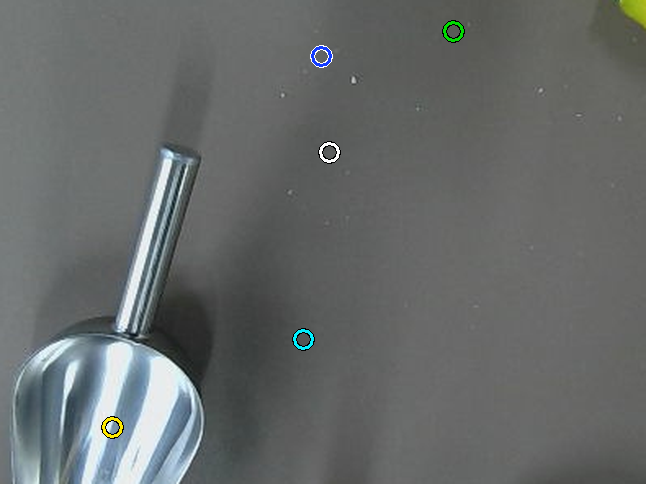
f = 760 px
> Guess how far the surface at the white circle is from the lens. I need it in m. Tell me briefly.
Roughly 0.401 m from the viewpoint.
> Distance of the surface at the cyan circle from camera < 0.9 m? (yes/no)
yes
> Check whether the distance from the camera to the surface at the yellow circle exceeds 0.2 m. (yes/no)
yes
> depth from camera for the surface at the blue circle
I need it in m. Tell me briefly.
It's about 0.392 m away.
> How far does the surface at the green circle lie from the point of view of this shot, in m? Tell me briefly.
0.394 m from the camera.
